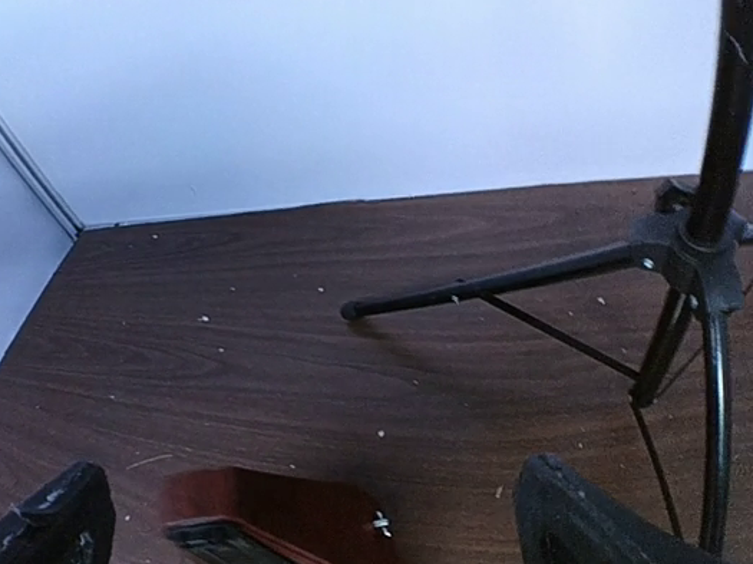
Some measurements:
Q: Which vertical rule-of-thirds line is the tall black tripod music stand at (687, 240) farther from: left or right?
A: left
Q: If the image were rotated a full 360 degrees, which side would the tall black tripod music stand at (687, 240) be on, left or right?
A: right
